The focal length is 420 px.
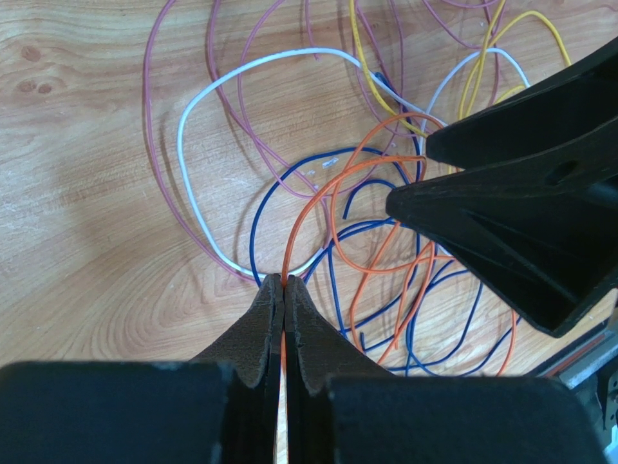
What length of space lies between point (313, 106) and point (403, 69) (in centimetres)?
5.2

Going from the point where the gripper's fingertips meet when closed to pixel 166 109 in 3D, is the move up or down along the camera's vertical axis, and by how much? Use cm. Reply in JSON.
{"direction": "up", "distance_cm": 6.8}

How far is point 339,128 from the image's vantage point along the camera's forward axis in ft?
0.65

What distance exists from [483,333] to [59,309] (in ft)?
0.85

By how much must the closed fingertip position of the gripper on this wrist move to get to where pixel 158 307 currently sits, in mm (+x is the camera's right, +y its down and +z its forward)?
(-56, 12, 27)

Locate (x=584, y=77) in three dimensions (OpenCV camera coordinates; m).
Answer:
(0.093, -0.053, 0.146)

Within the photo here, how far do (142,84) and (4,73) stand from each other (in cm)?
4.4

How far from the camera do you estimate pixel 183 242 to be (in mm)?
175

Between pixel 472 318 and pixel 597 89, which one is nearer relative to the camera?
pixel 597 89

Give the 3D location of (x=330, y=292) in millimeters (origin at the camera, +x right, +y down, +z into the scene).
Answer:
(11, 32, 220)

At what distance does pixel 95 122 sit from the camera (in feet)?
0.48

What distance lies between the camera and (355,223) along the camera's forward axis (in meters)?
0.22

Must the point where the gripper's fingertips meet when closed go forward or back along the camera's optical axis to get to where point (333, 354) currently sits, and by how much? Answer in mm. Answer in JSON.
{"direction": "back", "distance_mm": 68}

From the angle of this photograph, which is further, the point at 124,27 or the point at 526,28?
the point at 526,28

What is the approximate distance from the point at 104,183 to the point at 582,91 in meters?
0.17

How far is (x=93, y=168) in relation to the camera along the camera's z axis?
0.15m

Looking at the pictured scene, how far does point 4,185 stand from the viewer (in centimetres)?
13.8

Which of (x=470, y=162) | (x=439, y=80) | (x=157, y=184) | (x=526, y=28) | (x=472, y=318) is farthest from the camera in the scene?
(x=472, y=318)

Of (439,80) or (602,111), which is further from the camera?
(439,80)

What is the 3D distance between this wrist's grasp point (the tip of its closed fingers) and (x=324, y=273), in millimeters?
68

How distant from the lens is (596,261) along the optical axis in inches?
5.24

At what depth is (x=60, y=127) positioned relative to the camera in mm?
143

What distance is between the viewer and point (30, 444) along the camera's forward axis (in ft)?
0.09

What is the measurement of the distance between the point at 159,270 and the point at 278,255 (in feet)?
0.18

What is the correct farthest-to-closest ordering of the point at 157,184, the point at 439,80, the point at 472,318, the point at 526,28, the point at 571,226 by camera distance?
the point at 472,318 → the point at 526,28 → the point at 439,80 → the point at 157,184 → the point at 571,226

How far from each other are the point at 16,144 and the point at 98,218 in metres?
0.04

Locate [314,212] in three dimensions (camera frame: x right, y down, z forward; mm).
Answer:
(2, -9, 203)
